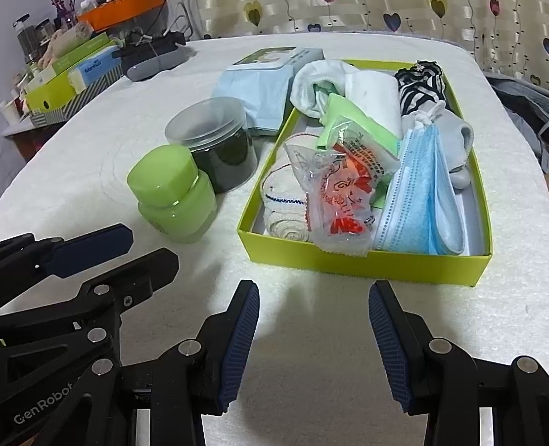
From where the picture was taken, the surface at <359, 439> is about 12.1 centimeters away.
From where the picture was taken, the surface at <435, 156> is about 16.0 centimeters away.
From where the picture was taken, the surface at <110, 184> is about 31.0 centimeters away.
From where the picture was taken, the surface at <352, 280> is about 18.3 centimeters away.
From where the picture was taken, the surface at <358, 44> is about 46.1 centimeters away.
